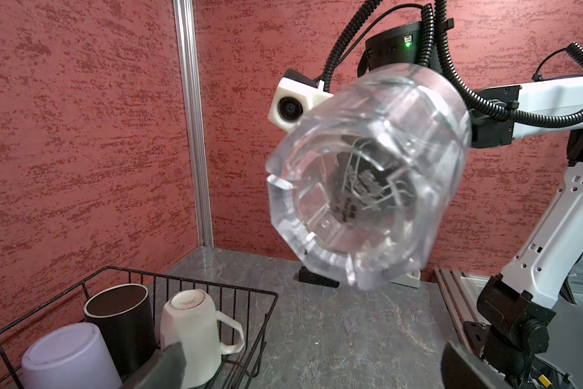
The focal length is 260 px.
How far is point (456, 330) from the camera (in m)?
0.533
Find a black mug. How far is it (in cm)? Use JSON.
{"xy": [118, 310], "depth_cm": 37.9}
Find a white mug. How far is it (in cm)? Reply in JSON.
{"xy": [190, 318], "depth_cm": 35.4}
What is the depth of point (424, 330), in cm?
53.0
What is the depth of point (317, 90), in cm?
21.4
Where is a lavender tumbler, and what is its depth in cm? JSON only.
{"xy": [69, 372], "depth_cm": 26.0}
